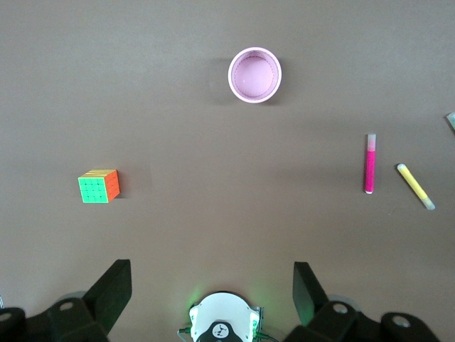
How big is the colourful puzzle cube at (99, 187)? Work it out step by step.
Physical size ≈ 7.5 cm
Opposite edges: (99, 169), (99, 202)
Size in pixels = 202 − 169 = 33 px
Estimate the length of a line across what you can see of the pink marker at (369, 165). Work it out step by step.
Physical size ≈ 13.0 cm
Opposite edges: (368, 193), (371, 134)
Size in pixels = √((371 − 368)² + (193 − 134)²) = 59 px
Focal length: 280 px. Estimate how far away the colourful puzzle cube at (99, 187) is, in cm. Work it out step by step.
Distance = focal length × physical size / size in pixels = 280 × 7.5 / 33 = 63.6 cm
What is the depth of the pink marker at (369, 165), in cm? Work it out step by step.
Distance = focal length × physical size / size in pixels = 280 × 13.0 / 59 = 61.7 cm
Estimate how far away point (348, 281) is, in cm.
69.2
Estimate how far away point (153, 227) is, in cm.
68.3
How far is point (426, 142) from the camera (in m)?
0.572
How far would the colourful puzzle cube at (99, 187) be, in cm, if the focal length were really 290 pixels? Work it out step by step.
Distance = focal length × physical size / size in pixels = 290 × 7.5 / 33 = 65.9 cm
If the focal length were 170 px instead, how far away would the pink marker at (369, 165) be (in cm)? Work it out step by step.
Distance = focal length × physical size / size in pixels = 170 × 13.0 / 59 = 37.5 cm
